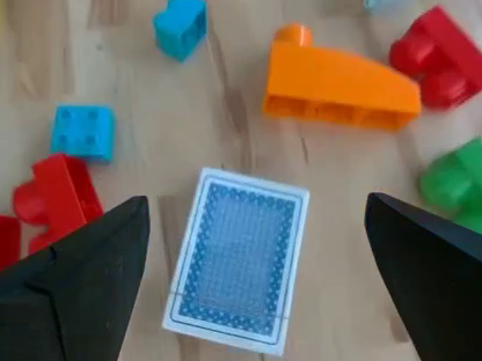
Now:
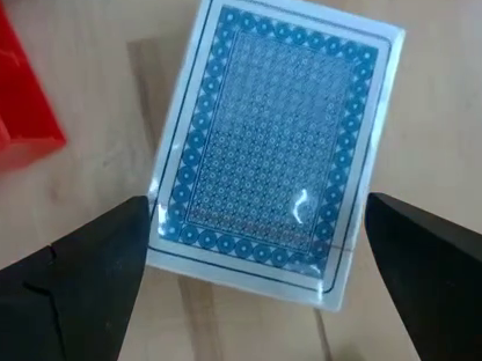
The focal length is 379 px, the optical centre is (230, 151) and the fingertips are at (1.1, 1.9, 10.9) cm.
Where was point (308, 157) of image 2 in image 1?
[259, 264]
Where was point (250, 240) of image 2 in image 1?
[229, 314]
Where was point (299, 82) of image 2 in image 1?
[253, 222]
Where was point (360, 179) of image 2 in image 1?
[289, 276]
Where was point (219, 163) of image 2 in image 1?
[211, 270]
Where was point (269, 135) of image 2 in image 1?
[237, 253]
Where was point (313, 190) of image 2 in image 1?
[263, 283]
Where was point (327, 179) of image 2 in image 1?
[270, 277]
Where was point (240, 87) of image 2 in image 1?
[221, 226]
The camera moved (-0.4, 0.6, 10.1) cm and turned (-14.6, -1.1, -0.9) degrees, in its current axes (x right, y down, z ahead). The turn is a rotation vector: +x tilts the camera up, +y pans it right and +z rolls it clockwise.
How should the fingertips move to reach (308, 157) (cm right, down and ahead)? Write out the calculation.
In image 1: (259, 264)
Lens distortion: small
Without the rotation = (259, 264) rotated by (14.6, 1.1, 0.9) degrees = (264, 165)
Parallax in x = 264 - 308 = -44 px
Pixels from centre = 264 - 230 = 34 px
Depth = (focal length × move right - pixels from centre × move ahead) / parallax = (379 × (-0.4) - 34 × 10.1) / (-44) = (-151.6 - 343.4) / (-44) = -495 / (-44) = 11.2 cm
Right of the camera = (x - centre x) × depth / focal length = (308 - 230) × 11.2 / 379 = 2.3 cm
Down from the camera = (y - centre y) × depth / focal length = (157 - 151) × 11.2 / 379 = 0.2 cm
Offset = (right, down, depth) - fingertips = (2.3, 0.2, 11.2) - (1.1, 1.9, 10.9) = (1.2, -1.7, 0.3) cm
Would closing now pinch that exact spot? maybe
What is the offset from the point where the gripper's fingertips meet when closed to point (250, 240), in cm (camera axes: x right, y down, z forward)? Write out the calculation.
In image 1: (229, 314)
Lens distortion: small
Without the rotation = (229, 314) rotated by (14.6, 1.1, 0.9) degrees = (234, 209)
Parallax in y = 209 - 240 = -31 px
Pixels from centre = 209 - 151 = 58 px
Depth = (focal length × move down - pixels from centre × move ahead) / parallax = (379 × 0.6 - 58 × 10.1) / (-31) = (227.4 - 585.8) / (-31) = -358.4 / (-31) = 11.6 cm
Right of the camera = (x - centre x) × depth / focal length = (250 - 230) × 11.6 / 379 = 0.6 cm
Down from the camera = (y - centre y) × depth / focal length = (240 - 151) × 11.6 / 379 = 2.7 cm
Offset = (right, down, depth) - fingertips = (0.6, 2.7, 11.6) - (1.1, 1.9, 10.9) = (-0.5, 0.8, 0.7) cm
Would closing now pinch that exact spot? maybe
